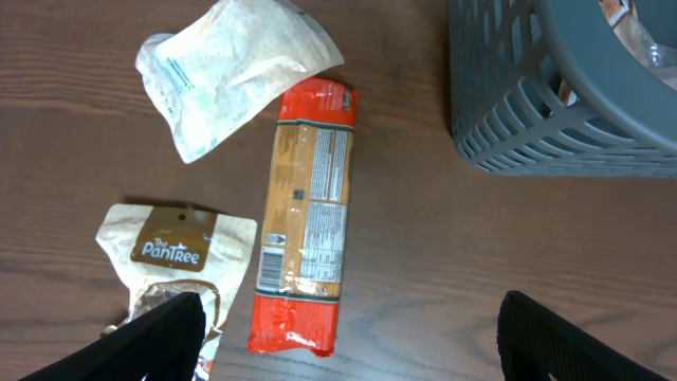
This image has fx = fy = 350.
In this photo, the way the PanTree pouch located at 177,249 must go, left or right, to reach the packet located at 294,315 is right.
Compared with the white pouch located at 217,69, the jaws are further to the right in the image.
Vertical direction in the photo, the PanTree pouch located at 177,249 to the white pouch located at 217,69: up.
